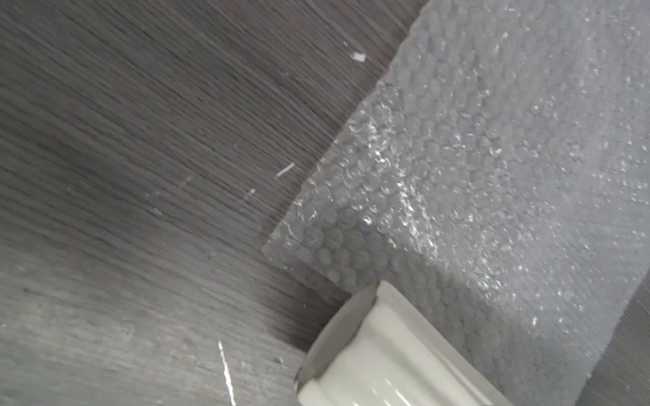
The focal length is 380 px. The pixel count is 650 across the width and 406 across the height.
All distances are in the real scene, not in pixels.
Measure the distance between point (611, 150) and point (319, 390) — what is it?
0.263 m

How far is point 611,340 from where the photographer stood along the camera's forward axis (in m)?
0.317

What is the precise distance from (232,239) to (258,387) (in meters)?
0.068

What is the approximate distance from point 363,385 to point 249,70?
11.6 cm

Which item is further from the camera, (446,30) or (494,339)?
(494,339)

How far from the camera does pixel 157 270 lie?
144 mm

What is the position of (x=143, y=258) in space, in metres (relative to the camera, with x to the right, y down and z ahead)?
(-0.068, 0.020, 0.141)

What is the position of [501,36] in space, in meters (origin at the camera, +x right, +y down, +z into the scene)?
(0.092, -0.081, 0.204)

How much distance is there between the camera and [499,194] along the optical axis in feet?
0.731

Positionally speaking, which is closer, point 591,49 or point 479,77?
point 479,77

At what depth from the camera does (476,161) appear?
209 millimetres

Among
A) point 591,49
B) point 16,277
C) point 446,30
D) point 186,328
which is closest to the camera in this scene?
point 16,277

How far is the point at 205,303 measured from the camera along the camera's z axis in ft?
0.506

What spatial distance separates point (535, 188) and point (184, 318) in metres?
0.209

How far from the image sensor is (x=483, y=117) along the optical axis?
207mm

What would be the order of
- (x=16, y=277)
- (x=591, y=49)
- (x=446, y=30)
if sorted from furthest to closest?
1. (x=591, y=49)
2. (x=446, y=30)
3. (x=16, y=277)

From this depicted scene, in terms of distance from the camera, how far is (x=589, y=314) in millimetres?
291

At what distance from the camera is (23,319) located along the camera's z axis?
0.416ft

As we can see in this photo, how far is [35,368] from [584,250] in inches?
12.63

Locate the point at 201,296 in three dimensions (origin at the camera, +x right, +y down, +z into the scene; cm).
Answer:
(-5.0, 3.6, 15.3)

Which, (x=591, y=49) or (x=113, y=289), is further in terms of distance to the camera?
(x=591, y=49)

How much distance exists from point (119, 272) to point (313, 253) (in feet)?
0.257

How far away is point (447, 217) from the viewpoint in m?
0.206
